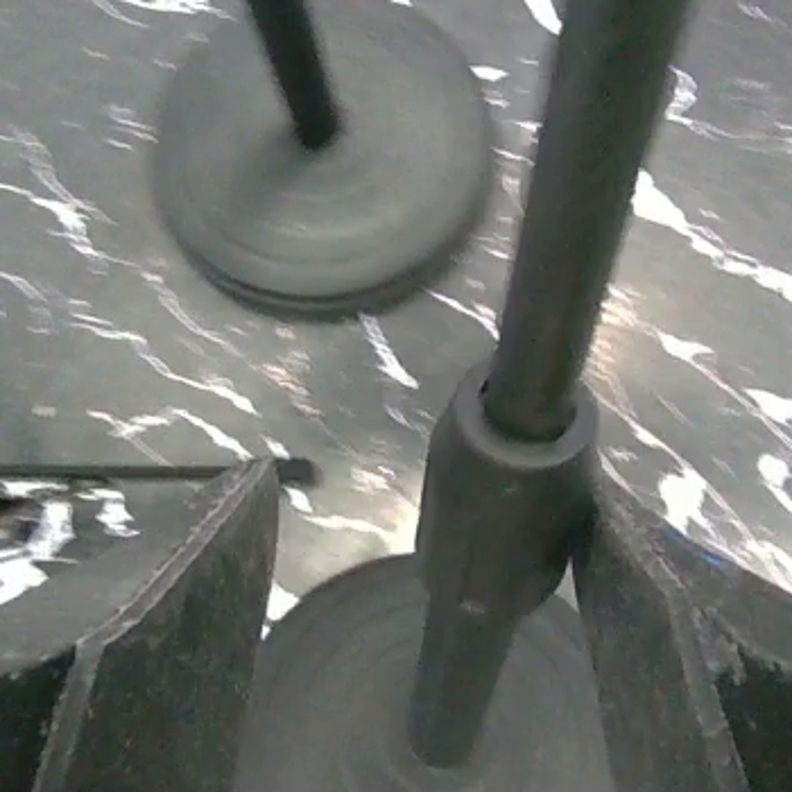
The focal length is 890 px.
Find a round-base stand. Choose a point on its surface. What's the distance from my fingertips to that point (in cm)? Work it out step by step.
Where the fingertips would meet: at (420, 486), depth ≈ 14.9 cm
Round-base stand: at (336, 229), depth ≈ 27.5 cm
Forward = object depth − fingertip depth = 27.5 − 14.9 = 12.6 cm
Right of the fingertips ≈ -2.8 cm
Down from the fingertips ≈ -6.4 cm
Distance = √(forward² + right² + down²) = √(12.6² + (-2.8)² + (-6.4)²) = 14.4 cm
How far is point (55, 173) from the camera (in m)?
0.303
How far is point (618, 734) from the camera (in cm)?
11.2
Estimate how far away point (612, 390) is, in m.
0.279
